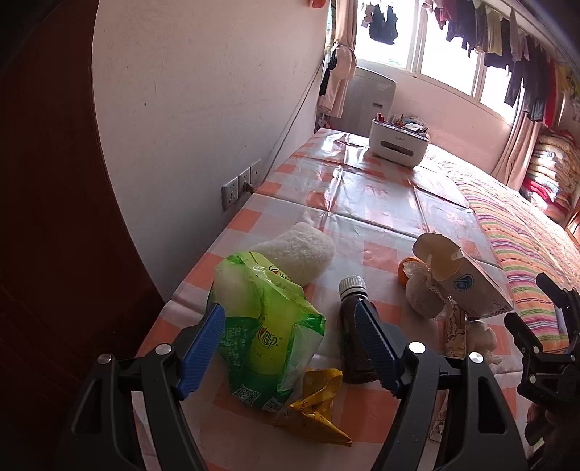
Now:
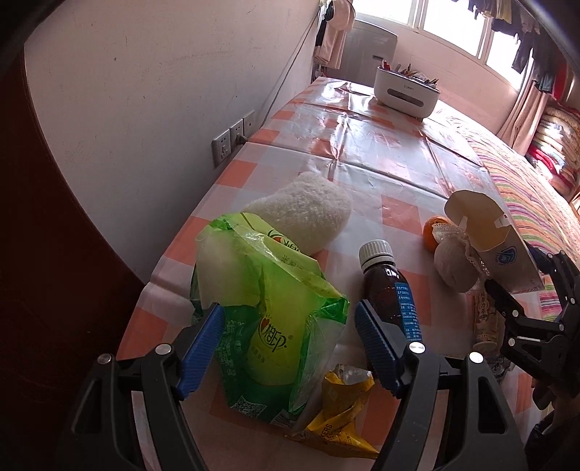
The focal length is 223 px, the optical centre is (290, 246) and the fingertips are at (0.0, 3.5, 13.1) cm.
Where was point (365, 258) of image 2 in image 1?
[343, 289]
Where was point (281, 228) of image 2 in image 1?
[278, 264]
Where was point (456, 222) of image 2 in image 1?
[424, 260]
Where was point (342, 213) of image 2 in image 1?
[325, 255]
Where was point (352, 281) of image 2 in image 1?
[332, 308]
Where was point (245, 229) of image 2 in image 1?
[252, 264]
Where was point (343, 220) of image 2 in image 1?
[326, 261]
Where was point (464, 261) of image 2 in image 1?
[428, 291]
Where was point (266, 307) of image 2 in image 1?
[264, 319]
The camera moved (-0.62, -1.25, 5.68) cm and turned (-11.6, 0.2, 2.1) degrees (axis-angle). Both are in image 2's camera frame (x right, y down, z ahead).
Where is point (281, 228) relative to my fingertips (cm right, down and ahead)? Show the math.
Match in image 1: (278, 264)
Lens distortion: small
With the camera's turn undone = (278, 264) rotated by (11.6, -0.2, -2.1) degrees = (277, 219)
Shift in y = 219 - 228 = -9 px, too small to triangulate
Depth ≈ 17.0 cm
Right of the camera = (x - centre x) * depth / focal length = (281 - 290) * 17.0 / 223 = -0.7 cm
Down from the camera = (y - centre y) * depth / focal length = (228 - 246) * 17.0 / 223 = -1.4 cm
From the fingertips = (right, down, depth) - fingertips = (-0.7, -1.4, 17.0) - (0.0, 3.5, 13.1) = (-0.7, -4.9, 3.9) cm
Between the fingers? no
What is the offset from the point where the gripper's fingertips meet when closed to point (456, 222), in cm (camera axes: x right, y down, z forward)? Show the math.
Match in image 1: (424, 260)
Lens distortion: too large to triangulate
Depth ≈ 17.1 cm
Right of the camera ≈ 16.2 cm
Down from the camera ≈ -2.3 cm
From the fingertips = (right, down, depth) - fingertips = (16.2, -2.3, 17.1) - (0.0, 3.5, 13.1) = (16.2, -5.8, 4.0) cm
Between the fingers? no
